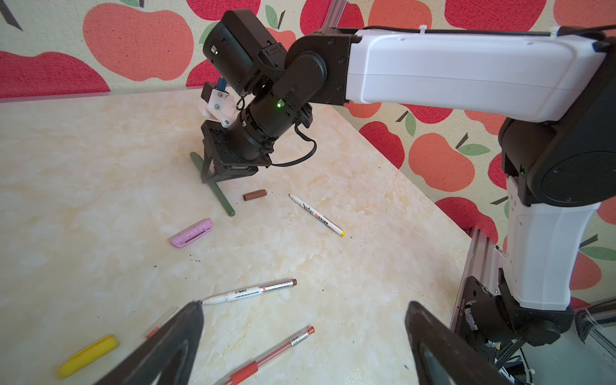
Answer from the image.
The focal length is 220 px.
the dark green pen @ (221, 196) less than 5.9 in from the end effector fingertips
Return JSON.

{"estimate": false}

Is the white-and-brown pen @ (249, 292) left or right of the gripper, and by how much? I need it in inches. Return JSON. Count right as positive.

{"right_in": -2.8}

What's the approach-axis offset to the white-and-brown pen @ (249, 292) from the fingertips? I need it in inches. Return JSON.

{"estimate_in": 5.6}

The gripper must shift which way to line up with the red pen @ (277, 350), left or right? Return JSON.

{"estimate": "left"}

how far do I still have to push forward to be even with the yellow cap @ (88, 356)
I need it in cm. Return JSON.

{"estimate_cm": 5.7}

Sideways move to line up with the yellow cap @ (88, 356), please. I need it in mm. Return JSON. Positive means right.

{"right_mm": -203}

